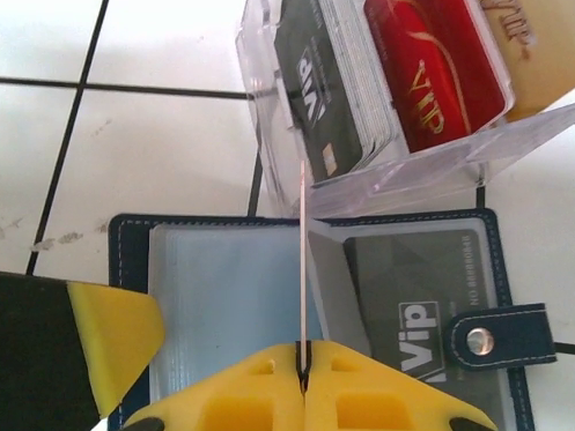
With left and right reversed by mistake, which of the black card at (303, 44) or the red card at (440, 56) would be picked as 'the one on the right'?
A) the red card
B) the black card
=> B) the black card
From the camera's view, which side of the gripper is the red card at (440, 56) not on, left or right?
A) left
B) right
=> A) left
Which way would you flick the black card at (303, 44), left or right from the camera's view, to widen its gap to the wallet at (408, 290)?
A) right
B) left
=> B) left
Which of the red card at (440, 56) or the wallet at (408, 290) leaves more empty space between itself and the bottom of the image?
A) the red card
B) the wallet
=> A) the red card
